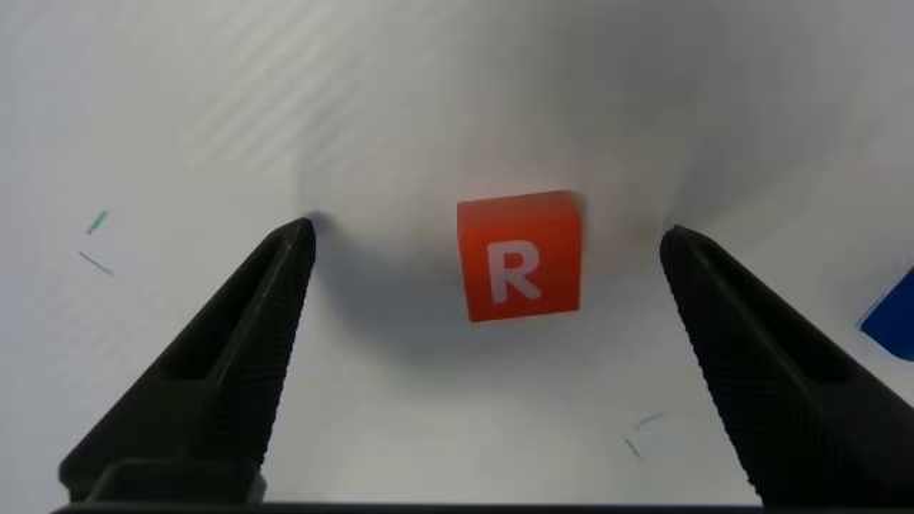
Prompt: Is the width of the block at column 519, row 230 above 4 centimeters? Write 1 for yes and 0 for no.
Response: 0

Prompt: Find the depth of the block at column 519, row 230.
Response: 10.9 centimeters

